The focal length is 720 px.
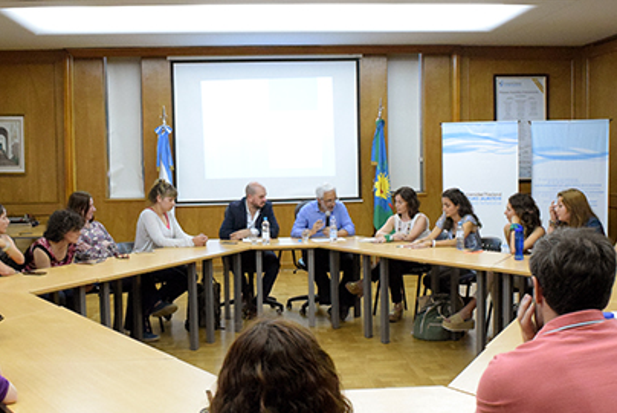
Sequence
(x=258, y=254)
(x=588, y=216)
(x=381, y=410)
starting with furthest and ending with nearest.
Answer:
(x=258, y=254), (x=588, y=216), (x=381, y=410)

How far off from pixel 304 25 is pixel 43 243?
4.03 m

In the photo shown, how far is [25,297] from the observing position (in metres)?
4.21

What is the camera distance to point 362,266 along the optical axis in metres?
6.17

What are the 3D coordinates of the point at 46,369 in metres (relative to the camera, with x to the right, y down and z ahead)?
(-1.00, 0.62, 2.75)

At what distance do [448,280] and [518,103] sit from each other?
374 cm

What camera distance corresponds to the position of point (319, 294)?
22.7 ft

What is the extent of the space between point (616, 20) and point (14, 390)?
7343 millimetres

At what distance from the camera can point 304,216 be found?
23.0 feet

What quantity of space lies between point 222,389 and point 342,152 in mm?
8007

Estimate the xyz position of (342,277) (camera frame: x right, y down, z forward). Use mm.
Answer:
(316, 654, 6602)

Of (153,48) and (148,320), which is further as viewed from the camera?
(153,48)

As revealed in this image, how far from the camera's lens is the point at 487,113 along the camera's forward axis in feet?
30.8

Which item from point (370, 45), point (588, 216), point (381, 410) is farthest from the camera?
point (370, 45)

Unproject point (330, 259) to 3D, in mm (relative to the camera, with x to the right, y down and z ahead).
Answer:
(192, 458, 6226)

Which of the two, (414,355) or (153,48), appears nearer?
(414,355)

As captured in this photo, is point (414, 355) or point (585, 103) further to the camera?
point (585, 103)

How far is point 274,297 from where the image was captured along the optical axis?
7371 millimetres

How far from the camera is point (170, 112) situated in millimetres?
9154

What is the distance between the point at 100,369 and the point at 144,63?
273 inches

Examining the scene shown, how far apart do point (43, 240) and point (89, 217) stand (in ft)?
1.57

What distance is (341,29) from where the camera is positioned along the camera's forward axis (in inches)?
322

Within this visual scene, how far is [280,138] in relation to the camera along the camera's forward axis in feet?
30.3
